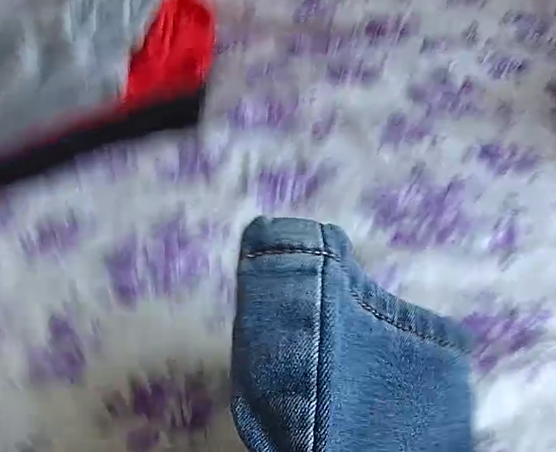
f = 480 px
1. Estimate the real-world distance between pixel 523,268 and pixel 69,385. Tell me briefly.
The segment joining pixel 523,268 and pixel 69,385 has a length of 9.8 inches.
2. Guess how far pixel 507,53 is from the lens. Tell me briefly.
From where the picture was taken, pixel 507,53 is about 16.4 inches away.
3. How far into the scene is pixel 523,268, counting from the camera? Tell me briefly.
The distance between the lens and pixel 523,268 is 9.4 inches.
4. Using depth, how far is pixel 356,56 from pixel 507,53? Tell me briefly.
The Euclidean distance from pixel 356,56 to pixel 507,53 measures 5.9 inches.
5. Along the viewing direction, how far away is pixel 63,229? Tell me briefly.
Relative to the camera, pixel 63,229 sits at a depth of 12.2 inches.
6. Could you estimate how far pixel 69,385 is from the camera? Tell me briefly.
From the lens, pixel 69,385 is about 8.6 inches away.
